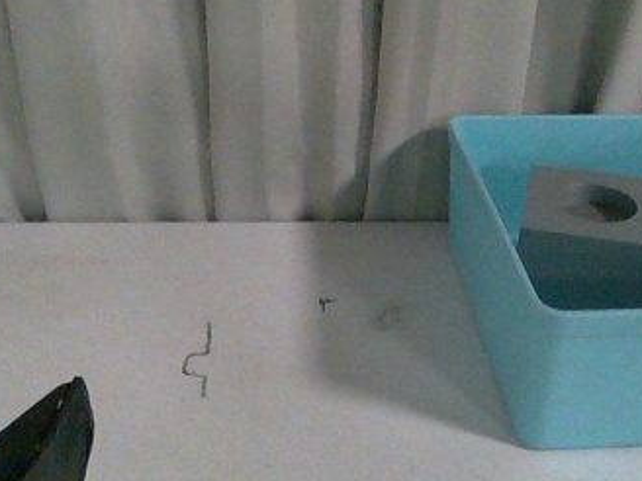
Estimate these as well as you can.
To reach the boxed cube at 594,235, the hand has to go right.
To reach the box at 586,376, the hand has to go right.
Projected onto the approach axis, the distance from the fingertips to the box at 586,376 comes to 0.228 metres.
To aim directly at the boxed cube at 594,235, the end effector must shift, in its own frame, down.
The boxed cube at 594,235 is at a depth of 0.468 metres.
